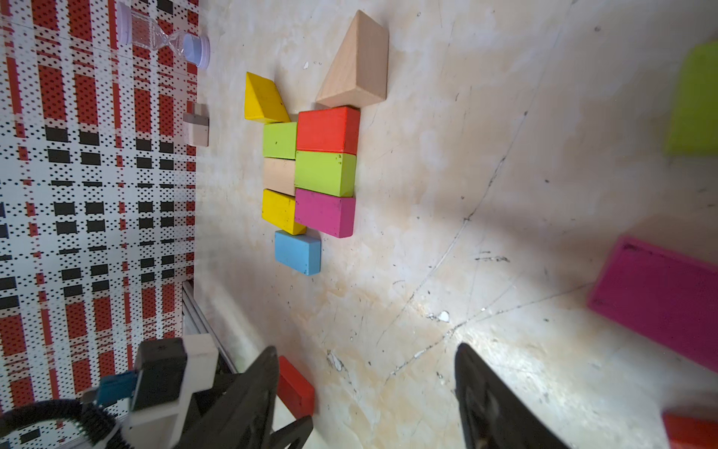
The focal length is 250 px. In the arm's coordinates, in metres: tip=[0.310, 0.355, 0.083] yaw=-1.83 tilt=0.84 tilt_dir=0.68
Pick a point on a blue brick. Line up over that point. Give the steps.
Blue brick: at (298, 252)
Going straight down, the gripper lands at: (445, 311)
Error right in the image ≈ -0.131 m
Error up in the image ≈ 0.021 m
Image right, in the arm's axes = (cos(yaw), sin(yaw)) = (cos(-1.83), sin(-1.83)) = (-0.256, -0.967)
Image up, in the arm's axes = (-sin(yaw), cos(yaw)) = (0.967, -0.256)
Move = error right * image right + error up * image up = -0.131 * (-0.256, -0.967) + 0.021 * (0.967, -0.256) = (0.054, 0.121) m
Target = tip + move = (0.310, 0.355) + (0.054, 0.121) = (0.364, 0.476) m
Distance to move = sqrt(0.054^2 + 0.121^2) = 0.133 m
Lined up to begin with (within 0.02 m)? 0.133 >= 0.02, so no
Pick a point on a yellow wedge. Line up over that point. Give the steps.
Yellow wedge: at (264, 97)
Going straight down, the gripper lands at: (445, 311)
Error right in the image ≈ -0.168 m
Error up in the image ≈ 0.157 m
Image right, in the arm's axes = (cos(yaw), sin(yaw)) = (cos(-1.83), sin(-1.83)) = (-0.256, -0.967)
Image up, in the arm's axes = (-sin(yaw), cos(yaw)) = (0.967, -0.256)
Move = error right * image right + error up * image up = -0.168 * (-0.256, -0.967) + 0.157 * (0.967, -0.256) = (0.195, 0.122) m
Target = tip + move = (0.310, 0.355) + (0.195, 0.122) = (0.505, 0.477) m
Distance to move = sqrt(0.195^2 + 0.122^2) = 0.230 m
Lined up to begin with (within 0.02 m)? 0.230 >= 0.02, so no
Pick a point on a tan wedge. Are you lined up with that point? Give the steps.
Tan wedge: at (357, 73)
Going straight down, the gripper lands at: (445, 311)
Error right in the image ≈ -0.040 m
Error up in the image ≈ 0.131 m
Image right, in the arm's axes = (cos(yaw), sin(yaw)) = (cos(-1.83), sin(-1.83)) = (-0.256, -0.967)
Image up, in the arm's axes = (-sin(yaw), cos(yaw)) = (0.967, -0.256)
Move = error right * image right + error up * image up = -0.040 * (-0.256, -0.967) + 0.131 * (0.967, -0.256) = (0.137, 0.005) m
Target = tip + move = (0.310, 0.355) + (0.137, 0.005) = (0.447, 0.360) m
Distance to move = sqrt(0.137^2 + 0.005^2) = 0.137 m
Lined up (within 0.02 m)? 0.137 >= 0.02, so no
